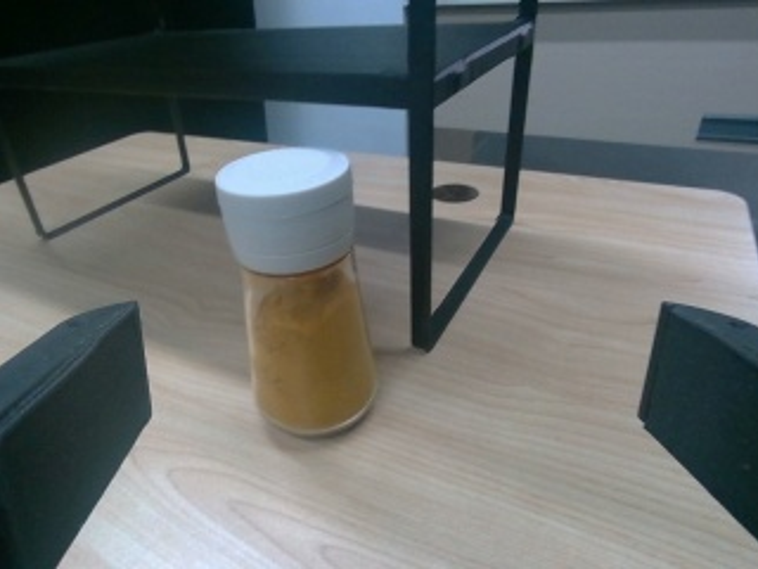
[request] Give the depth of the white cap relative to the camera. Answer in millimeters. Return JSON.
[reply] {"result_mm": 217}
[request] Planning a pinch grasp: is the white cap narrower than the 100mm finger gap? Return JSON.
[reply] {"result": true}
